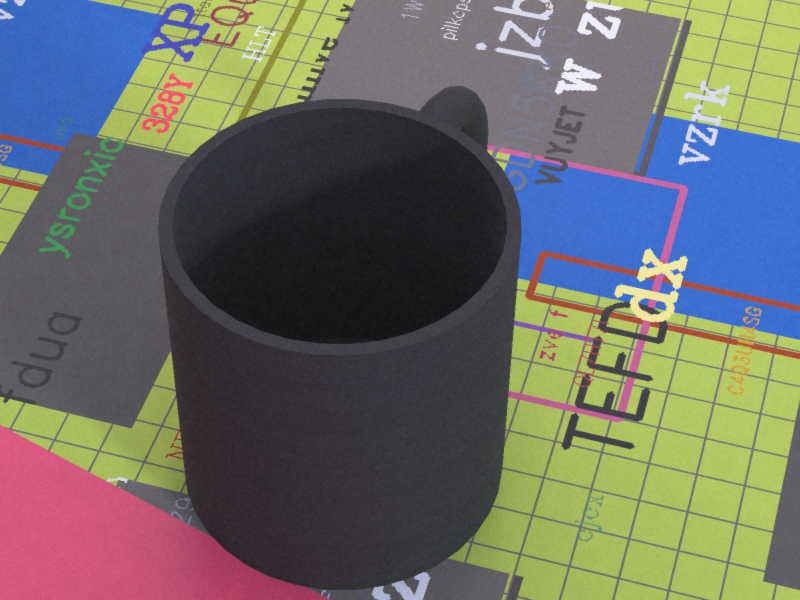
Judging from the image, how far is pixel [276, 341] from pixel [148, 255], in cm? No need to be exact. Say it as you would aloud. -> fourteen centimetres
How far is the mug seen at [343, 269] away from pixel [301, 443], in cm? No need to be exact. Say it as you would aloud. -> eight centimetres
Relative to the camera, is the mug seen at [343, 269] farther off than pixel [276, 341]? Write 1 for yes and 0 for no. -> 1
